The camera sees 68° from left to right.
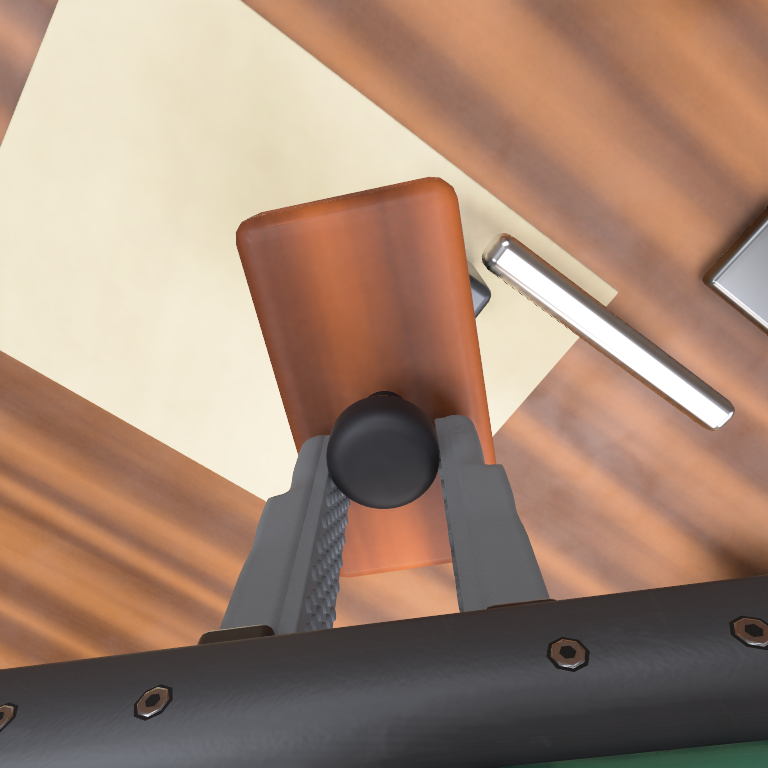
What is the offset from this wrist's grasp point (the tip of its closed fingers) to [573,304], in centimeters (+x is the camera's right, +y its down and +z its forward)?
(8.4, -5.7, 9.3)

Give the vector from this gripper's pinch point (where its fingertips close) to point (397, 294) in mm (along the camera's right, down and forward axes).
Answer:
(1, -44, -13)

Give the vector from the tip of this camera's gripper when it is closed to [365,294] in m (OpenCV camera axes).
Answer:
(-0.007, -0.045, -0.013)

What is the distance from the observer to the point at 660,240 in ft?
1.022

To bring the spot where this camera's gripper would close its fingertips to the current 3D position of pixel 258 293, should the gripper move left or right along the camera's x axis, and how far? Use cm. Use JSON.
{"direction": "left", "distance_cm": 3.6}

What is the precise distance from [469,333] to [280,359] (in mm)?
53

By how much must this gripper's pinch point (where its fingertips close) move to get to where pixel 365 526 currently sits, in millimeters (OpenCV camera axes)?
(-8, 24, 15)

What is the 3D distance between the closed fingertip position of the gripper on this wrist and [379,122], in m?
0.200

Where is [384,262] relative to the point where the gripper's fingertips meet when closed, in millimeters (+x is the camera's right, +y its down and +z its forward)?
(-2, -52, -17)

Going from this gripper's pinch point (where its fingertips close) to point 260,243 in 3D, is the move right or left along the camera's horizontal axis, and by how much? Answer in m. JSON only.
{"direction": "left", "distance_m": 0.034}

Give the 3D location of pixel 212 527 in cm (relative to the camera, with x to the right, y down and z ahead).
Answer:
(-11.9, 9.9, 39.1)

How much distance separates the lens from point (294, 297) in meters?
0.151

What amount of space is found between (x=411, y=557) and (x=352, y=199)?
112mm

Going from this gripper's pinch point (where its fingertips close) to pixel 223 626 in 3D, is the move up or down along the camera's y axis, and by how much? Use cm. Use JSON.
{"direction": "down", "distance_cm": 2.1}

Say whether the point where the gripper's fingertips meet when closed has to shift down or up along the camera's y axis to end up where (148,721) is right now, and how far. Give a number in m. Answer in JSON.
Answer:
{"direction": "down", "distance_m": 0.019}

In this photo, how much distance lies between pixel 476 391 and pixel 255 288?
0.067 meters

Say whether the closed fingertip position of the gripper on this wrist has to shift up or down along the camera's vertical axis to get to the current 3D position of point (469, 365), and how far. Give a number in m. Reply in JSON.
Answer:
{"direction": "up", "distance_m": 0.026}

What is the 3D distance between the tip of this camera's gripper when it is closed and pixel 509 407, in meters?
0.201

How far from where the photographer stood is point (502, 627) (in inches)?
2.78

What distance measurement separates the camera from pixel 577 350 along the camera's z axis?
337mm
